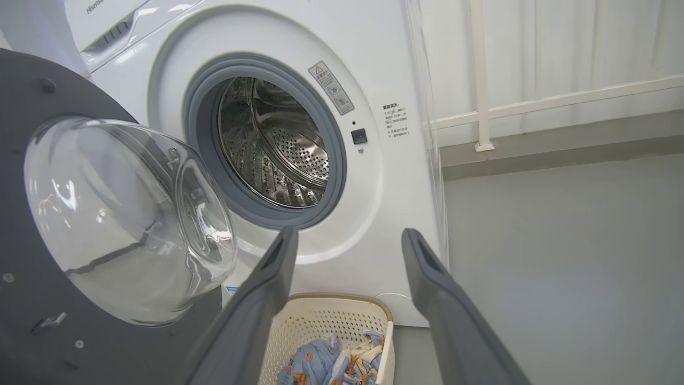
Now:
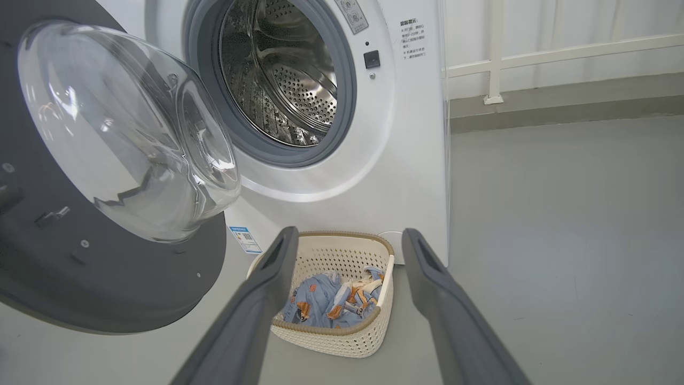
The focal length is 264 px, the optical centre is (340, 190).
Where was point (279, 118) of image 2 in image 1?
[277, 176]
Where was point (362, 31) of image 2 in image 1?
[349, 112]
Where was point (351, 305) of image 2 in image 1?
[350, 376]
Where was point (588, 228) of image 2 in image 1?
[590, 279]
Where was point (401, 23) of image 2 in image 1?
[383, 107]
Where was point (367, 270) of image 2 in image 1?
[367, 335]
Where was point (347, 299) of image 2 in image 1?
[346, 371]
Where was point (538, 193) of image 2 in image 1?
[537, 242]
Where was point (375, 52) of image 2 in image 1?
[362, 130]
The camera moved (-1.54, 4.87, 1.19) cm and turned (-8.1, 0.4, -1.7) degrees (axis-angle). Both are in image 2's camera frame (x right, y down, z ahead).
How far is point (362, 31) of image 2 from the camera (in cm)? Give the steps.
Match in image 1: (349, 112)
Lens distortion: small
Without the rotation = (349, 112) rotated by (8.1, -0.4, 1.7) degrees = (351, 70)
Disparity in y = 70 - 31 = 39 px
Pixels from centre = 70 - 190 = -120 px
Depth = (focal length · move down - pixels from centre · move ahead) / disparity = (264 · 4.87 - (-120) · 1.19) / 39 = (1285.68 - (-142.8)) / 39 = 1428.48 / 39 = 36.6 cm
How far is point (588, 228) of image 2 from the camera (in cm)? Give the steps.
Match in image 1: (590, 279)
Lens distortion: too large to triangulate
Estimated depth ≈ 58.1 cm
